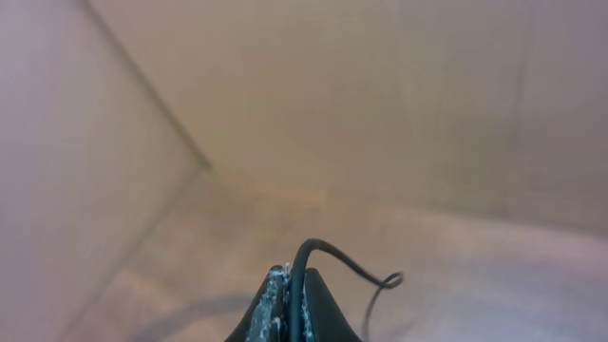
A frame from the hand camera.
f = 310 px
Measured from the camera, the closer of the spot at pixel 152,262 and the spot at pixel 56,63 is the spot at pixel 56,63.
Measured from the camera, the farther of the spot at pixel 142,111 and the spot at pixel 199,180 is the spot at pixel 199,180.
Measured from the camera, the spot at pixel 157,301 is 0.746 meters away.
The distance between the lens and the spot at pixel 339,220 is 0.694 meters.
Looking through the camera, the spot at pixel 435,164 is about 0.531 meters away.
